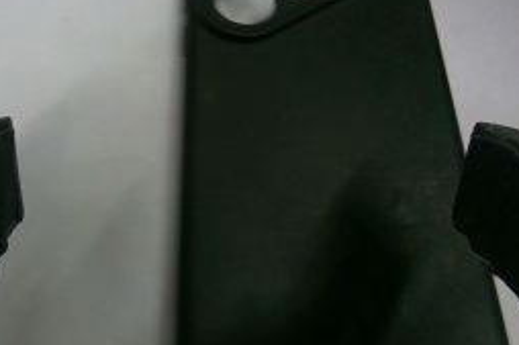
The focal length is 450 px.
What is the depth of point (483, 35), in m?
0.145
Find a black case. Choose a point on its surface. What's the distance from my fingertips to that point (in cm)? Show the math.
Where the fingertips would meet: at (235, 129), depth: about 11.2 cm
Black case: at (332, 276), depth: about 10.9 cm
Ahead = object depth - fingertip depth = 10.9 - 11.2 = -0.3 cm
Right of the fingertips: about 2.4 cm
Down from the fingertips: about 3.6 cm
Distance = sqrt(ahead^2 + right^2 + down^2) = sqrt((-0.3)^2 + 2.4^2 + 3.6^2) = 4.3 cm
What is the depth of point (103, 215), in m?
0.121
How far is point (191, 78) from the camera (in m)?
0.127
